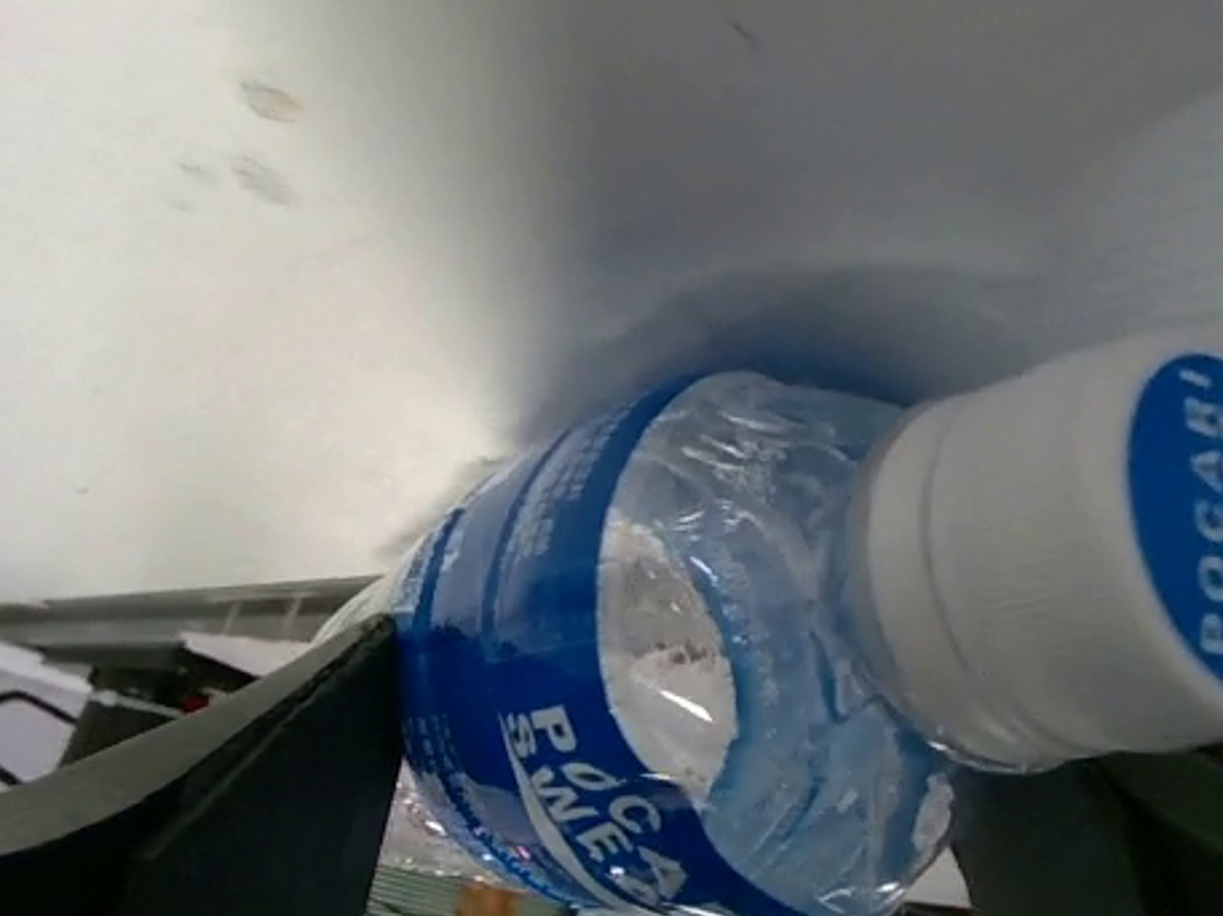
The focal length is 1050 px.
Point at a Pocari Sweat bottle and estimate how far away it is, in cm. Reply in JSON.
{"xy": [713, 638], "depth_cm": 9.8}
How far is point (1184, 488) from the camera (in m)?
0.068
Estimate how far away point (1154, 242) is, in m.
0.088
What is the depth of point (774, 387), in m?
0.113
